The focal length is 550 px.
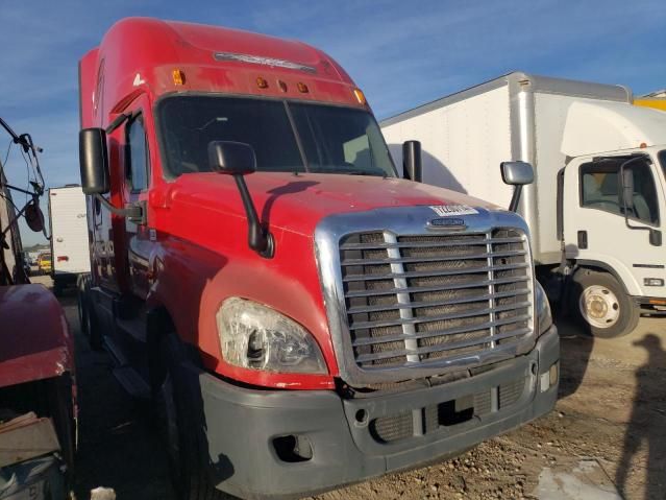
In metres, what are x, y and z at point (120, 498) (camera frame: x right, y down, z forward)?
(-1.40, 1.63, 3.64)

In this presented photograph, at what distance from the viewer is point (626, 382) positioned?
575 centimetres

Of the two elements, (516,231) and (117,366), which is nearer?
(516,231)

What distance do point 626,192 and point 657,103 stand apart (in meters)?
3.72

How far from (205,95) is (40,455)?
2839 millimetres

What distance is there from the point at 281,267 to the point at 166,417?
4.37 feet

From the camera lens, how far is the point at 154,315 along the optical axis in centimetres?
380

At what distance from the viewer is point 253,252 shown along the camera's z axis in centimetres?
307

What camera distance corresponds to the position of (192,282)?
129 inches

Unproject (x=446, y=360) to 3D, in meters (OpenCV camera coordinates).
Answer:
(0.62, 0.60, 3.00)

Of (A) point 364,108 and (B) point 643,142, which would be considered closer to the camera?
(A) point 364,108

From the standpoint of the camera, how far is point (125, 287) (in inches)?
217

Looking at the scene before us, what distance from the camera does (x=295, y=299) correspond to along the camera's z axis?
2.81m

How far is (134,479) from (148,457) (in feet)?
1.23

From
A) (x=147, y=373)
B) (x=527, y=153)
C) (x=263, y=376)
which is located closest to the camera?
(x=263, y=376)

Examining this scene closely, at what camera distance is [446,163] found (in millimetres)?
9073

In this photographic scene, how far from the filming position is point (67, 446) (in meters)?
2.71

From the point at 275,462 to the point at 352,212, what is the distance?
1.29 m

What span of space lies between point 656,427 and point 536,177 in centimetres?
418

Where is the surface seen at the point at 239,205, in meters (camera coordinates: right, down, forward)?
(-0.55, -0.26, 3.23)

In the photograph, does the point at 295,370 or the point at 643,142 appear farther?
the point at 643,142

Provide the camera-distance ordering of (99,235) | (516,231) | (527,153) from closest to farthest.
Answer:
(516,231) < (99,235) < (527,153)

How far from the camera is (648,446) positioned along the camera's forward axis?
424 cm
